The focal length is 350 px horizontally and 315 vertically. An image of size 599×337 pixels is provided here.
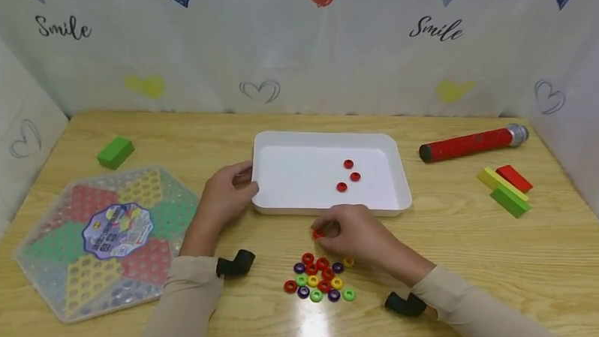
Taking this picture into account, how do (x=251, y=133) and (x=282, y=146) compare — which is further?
(x=251, y=133)

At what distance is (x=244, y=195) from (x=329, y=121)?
0.32 metres

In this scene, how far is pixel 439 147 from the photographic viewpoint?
2.264 feet

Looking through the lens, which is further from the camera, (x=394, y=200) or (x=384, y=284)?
(x=394, y=200)

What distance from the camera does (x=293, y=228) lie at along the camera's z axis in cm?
59.4

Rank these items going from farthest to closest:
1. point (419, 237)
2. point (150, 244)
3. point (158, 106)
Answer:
point (158, 106) → point (419, 237) → point (150, 244)

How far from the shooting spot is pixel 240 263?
1.655 feet

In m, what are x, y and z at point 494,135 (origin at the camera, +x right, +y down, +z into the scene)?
(0.391, -0.073, 0.714)

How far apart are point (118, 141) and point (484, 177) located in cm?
69.6

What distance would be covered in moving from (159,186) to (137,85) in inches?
9.42

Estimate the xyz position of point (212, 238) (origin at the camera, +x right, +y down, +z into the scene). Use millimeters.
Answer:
(-125, 110, 497)

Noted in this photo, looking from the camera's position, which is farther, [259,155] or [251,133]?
[251,133]

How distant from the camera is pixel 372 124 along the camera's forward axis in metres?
0.77

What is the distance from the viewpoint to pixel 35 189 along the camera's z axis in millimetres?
582

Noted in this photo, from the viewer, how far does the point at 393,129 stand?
0.76m

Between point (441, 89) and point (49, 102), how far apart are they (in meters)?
0.78

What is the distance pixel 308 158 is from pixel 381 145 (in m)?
0.15

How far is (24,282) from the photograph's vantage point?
0.47 m

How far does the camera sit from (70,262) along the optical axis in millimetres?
494

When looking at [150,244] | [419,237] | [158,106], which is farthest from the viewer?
[158,106]

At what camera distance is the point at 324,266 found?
535 mm

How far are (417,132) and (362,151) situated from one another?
0.16m

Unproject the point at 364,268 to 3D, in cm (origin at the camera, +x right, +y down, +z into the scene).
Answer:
(10.0, 17.2, 55.0)
